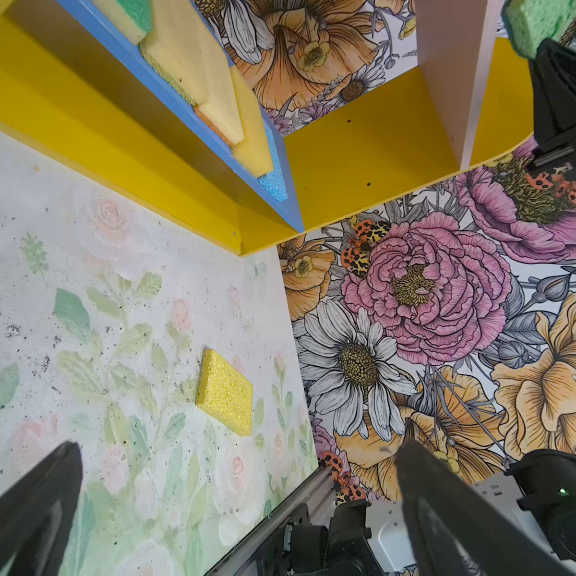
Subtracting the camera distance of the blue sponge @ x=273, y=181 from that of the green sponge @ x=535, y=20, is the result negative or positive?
negative

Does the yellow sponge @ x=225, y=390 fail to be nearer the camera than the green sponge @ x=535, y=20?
yes

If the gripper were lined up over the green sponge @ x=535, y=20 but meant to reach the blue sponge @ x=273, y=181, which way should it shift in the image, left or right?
left

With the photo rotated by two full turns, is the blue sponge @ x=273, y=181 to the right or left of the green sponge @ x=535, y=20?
left

